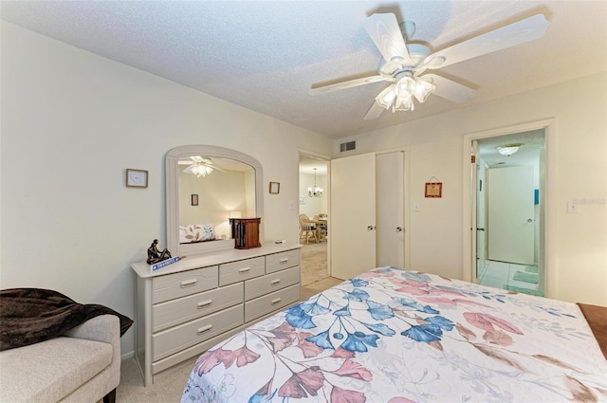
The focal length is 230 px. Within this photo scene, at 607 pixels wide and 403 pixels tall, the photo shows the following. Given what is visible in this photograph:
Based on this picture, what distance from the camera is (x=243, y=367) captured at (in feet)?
2.68

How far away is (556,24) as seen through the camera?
1.44 m

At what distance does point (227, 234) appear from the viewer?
2.53 meters

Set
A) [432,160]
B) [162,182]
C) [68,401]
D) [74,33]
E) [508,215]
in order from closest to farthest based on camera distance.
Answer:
[68,401], [74,33], [162,182], [432,160], [508,215]

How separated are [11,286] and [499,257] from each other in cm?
705

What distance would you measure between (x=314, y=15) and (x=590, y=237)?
2989 mm

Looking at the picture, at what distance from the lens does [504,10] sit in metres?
1.34

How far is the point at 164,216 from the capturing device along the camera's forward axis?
2100 mm

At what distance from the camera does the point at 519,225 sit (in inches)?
186

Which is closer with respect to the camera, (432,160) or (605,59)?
(605,59)

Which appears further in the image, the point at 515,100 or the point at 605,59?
the point at 515,100

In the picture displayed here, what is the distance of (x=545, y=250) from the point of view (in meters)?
2.27

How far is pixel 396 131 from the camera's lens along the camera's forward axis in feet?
10.8

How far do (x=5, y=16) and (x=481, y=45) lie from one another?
9.24 ft

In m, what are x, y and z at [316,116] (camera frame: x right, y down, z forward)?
(0.17, -1.12, 2.98)

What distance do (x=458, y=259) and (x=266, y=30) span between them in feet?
10.1

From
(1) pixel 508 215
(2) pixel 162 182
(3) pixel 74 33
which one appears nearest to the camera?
(3) pixel 74 33

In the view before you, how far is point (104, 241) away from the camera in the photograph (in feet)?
5.89

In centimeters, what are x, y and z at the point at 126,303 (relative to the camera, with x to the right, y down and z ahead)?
(-147, 85, 189)

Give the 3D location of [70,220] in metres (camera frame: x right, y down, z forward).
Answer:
(-1.70, 0.14, 1.66)

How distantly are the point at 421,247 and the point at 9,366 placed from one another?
358 centimetres

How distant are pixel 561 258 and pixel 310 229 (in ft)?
18.4

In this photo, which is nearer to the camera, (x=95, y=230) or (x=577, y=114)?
(x=95, y=230)
